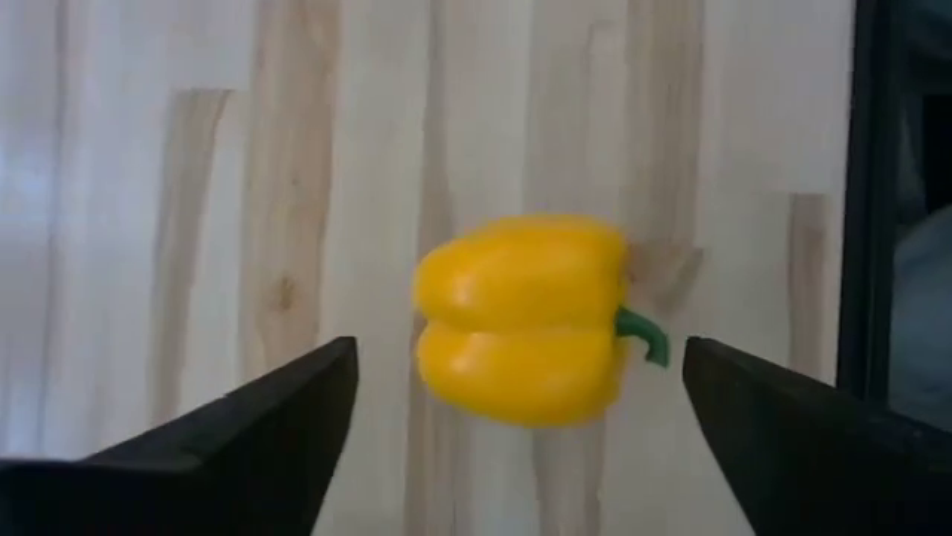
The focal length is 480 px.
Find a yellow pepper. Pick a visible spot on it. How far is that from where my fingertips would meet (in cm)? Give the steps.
Where the fingertips would meet: pixel (525, 356), depth: about 11.0 cm
Yellow pepper: pixel (521, 285), depth: about 15.3 cm
Forward = object depth - fingertip depth = 15.3 - 11.0 = 4.3 cm
Right of the fingertips: about 0.3 cm
Down from the fingertips: about -1.5 cm
Total distance = sqrt(forward^2 + right^2 + down^2) = sqrt(4.3^2 + 0.3^2 + (-1.5)^2) = 4.6 cm
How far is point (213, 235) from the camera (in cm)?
23.3
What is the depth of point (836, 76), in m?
0.21
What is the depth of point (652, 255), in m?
0.22
